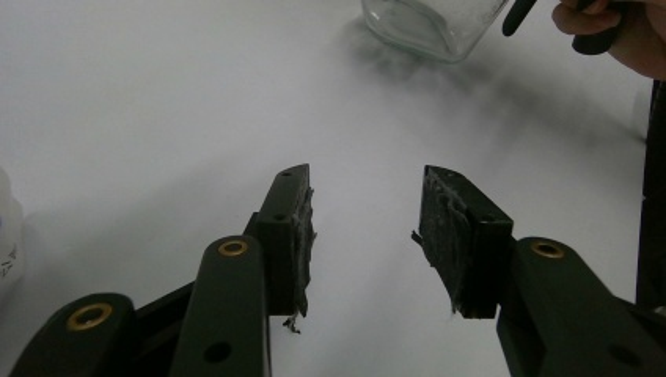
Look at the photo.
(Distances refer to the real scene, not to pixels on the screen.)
Euclidean point (475,362)–point (241,225) = 0.127 meters
nearer to lens (point (439,242) / point (475,362)) = Point (439,242)
3D distance between point (376,90) and point (121,19) = 0.148 meters
lens-to-point (121,19) distance = 0.176 meters
point (358,22) or point (241,225) in front = Point (241,225)
point (486,178) observed depth = 0.224 meters
